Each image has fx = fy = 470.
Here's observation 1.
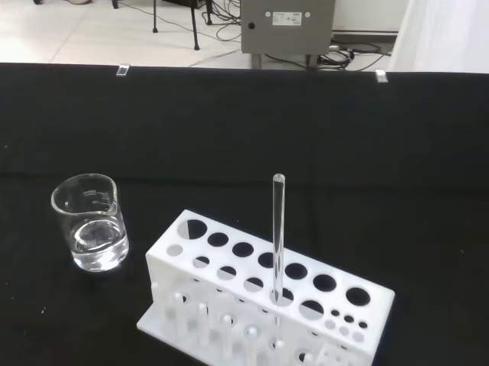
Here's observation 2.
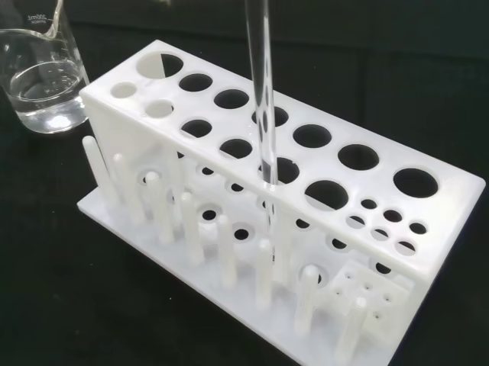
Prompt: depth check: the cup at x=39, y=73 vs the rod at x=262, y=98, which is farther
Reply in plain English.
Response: I think the cup.

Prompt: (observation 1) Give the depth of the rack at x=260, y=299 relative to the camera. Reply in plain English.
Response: 41.8 cm, roughly.

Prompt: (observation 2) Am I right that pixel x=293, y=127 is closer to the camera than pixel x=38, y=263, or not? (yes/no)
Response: yes

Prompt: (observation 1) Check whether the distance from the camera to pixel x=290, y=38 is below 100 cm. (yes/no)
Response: no

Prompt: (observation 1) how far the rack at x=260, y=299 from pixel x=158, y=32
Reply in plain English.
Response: The distance is about 274.5 cm.

